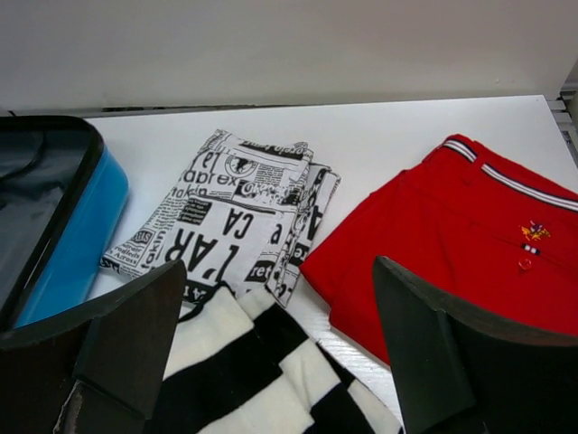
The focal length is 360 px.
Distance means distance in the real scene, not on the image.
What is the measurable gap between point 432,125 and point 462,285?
11.51 inches

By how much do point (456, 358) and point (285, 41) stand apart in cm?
56.4

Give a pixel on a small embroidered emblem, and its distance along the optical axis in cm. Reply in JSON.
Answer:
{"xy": [535, 231], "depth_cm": 39.7}

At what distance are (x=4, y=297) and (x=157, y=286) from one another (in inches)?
19.94

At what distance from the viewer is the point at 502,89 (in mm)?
571

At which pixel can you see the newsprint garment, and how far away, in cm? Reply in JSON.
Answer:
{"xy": [236, 218], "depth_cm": 47.7}

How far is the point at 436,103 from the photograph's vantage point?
585 mm

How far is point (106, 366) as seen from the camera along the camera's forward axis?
0.086 metres

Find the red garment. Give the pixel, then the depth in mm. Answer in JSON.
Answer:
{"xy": [452, 235], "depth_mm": 402}

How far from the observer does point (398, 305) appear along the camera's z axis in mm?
115

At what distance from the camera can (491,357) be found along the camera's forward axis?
0.202 feet

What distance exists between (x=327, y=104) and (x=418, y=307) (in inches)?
23.00

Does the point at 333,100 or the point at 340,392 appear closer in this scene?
the point at 340,392

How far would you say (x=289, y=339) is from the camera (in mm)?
373

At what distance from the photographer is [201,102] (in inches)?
26.14

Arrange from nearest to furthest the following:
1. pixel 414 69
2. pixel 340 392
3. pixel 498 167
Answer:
pixel 340 392 < pixel 498 167 < pixel 414 69

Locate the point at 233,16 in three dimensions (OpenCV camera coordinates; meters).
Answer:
(-0.085, -0.300, 0.525)

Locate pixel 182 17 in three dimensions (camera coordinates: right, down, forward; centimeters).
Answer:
(-16.3, -30.4, 53.3)

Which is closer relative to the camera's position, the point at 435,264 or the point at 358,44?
the point at 435,264

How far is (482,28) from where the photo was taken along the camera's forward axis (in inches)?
19.62
